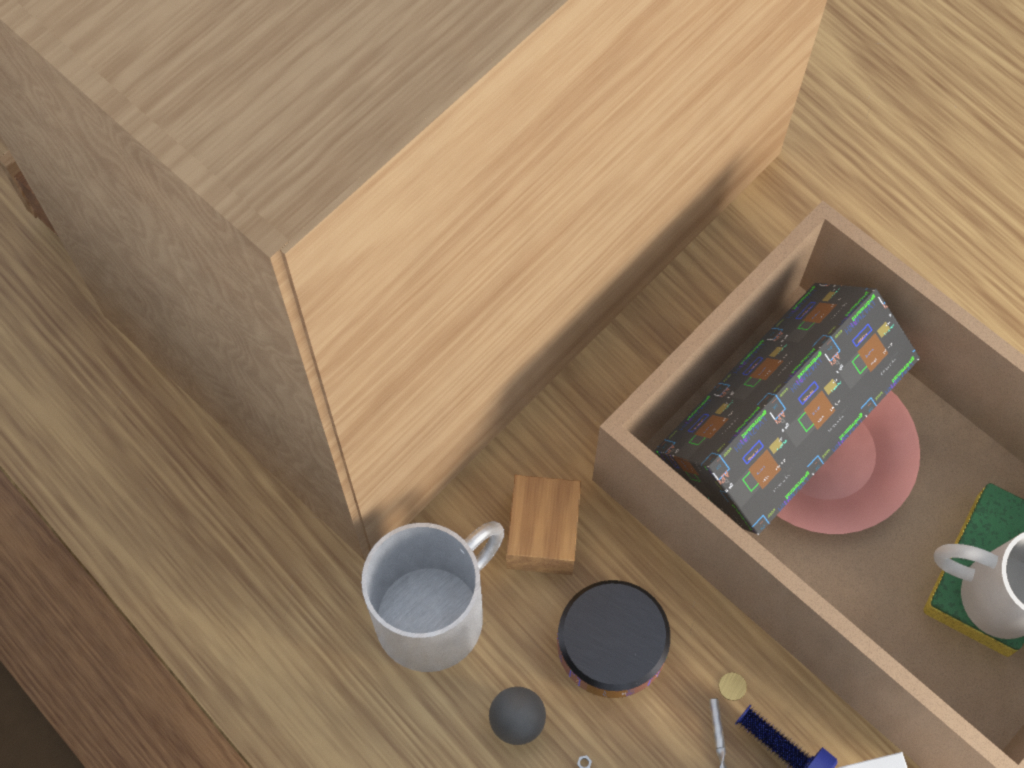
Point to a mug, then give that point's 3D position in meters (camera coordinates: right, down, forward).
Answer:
(990, 585), at (0.344, 0.145, 1.109)

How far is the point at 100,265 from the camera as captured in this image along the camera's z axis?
1121 mm

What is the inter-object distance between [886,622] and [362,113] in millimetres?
645

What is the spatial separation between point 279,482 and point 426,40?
0.541 m

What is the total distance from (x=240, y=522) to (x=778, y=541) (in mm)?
427

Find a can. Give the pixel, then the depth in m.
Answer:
(613, 638), 1.157 m

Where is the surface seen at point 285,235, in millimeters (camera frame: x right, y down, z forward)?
(-109, -72, 743)

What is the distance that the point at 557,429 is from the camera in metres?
1.259

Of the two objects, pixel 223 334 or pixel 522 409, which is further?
pixel 522 409

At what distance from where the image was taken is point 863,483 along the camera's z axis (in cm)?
123.4

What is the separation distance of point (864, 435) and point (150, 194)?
25.75 inches

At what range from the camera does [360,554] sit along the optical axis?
120.9 cm

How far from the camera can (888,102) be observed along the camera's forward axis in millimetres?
1380

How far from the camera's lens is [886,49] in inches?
55.19

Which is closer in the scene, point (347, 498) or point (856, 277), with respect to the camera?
point (347, 498)

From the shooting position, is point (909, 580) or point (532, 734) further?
point (909, 580)

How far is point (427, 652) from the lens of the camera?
1121mm

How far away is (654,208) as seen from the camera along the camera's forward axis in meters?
1.171

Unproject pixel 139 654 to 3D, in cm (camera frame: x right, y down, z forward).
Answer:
(-47.4, 34.4, 196.2)
